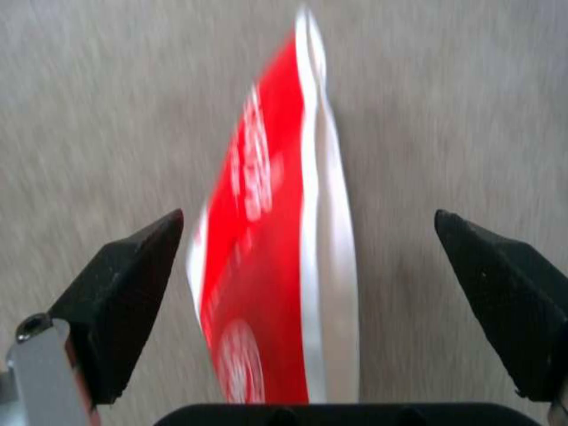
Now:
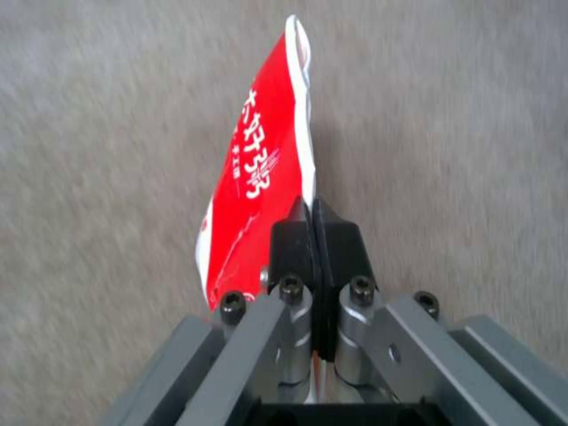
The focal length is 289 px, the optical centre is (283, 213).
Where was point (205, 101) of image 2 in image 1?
[178, 67]
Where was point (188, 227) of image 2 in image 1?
[158, 213]
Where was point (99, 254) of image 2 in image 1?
[58, 245]
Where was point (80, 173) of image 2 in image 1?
[35, 151]
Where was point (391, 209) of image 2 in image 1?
[383, 189]
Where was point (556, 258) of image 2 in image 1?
[559, 243]
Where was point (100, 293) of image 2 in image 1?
[58, 289]
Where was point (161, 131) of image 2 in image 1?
[127, 102]
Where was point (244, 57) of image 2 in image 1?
[221, 17]
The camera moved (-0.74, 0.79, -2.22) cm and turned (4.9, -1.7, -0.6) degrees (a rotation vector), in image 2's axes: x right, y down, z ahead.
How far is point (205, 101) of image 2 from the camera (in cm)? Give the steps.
In image 1: (178, 67)
Lens distortion: small, but non-square pixels can throw off triangulation
Estimated depth: about 29.0 cm
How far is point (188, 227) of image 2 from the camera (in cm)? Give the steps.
In image 1: (158, 213)
Lens distortion: small
With the camera's turn undone = (158, 213) rotated by (-4.9, 1.7, 0.6) degrees = (168, 236)
Disparity in x = 168 - 188 = -20 px
Pixels from centre = 168 - 283 = -115 px
Depth = (focal length * move right - pixels from centre * move ahead) / disparity = (289 * (-0.74) - (-115) * (-2.22)) / (-20) = (-213.86 - 255.3) / (-20) = -469.16 / (-20) = 23.5 cm
